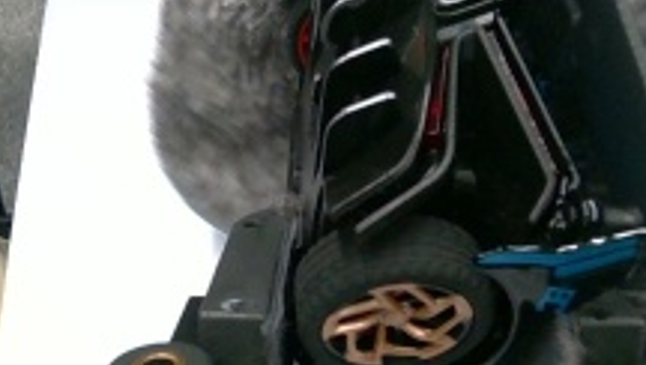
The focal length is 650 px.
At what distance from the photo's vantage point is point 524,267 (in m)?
0.075

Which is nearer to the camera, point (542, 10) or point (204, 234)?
point (542, 10)

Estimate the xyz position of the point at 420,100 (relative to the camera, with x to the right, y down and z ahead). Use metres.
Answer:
(0.011, -0.010, 0.077)

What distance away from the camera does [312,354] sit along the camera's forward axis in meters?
0.081

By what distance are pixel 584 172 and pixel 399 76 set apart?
0.98 inches

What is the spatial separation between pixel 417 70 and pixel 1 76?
4.439ft

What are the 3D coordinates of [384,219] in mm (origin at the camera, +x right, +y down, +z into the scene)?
(7, 4, 77)

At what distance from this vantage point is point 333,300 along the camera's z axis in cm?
7.7

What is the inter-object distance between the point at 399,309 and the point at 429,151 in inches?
0.76

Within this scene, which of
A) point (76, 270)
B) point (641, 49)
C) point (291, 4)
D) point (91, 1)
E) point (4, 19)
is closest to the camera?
point (641, 49)

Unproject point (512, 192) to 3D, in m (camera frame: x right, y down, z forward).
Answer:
(0.022, 0.001, 0.077)

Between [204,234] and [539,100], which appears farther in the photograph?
[204,234]

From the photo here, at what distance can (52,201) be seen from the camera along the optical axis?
23.8cm

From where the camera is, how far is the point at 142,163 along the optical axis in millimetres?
250

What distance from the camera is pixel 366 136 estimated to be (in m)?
0.080

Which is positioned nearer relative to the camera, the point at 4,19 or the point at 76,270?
the point at 76,270

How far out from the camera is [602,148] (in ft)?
0.248

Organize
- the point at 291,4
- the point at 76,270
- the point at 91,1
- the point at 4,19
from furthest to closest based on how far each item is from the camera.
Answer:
the point at 4,19 → the point at 91,1 → the point at 76,270 → the point at 291,4

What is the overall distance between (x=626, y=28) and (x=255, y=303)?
50 millimetres

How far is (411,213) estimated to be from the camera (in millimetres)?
78

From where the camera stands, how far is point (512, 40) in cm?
7.5

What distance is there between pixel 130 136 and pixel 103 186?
2.6cm

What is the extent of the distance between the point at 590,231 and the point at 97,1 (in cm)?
29.1
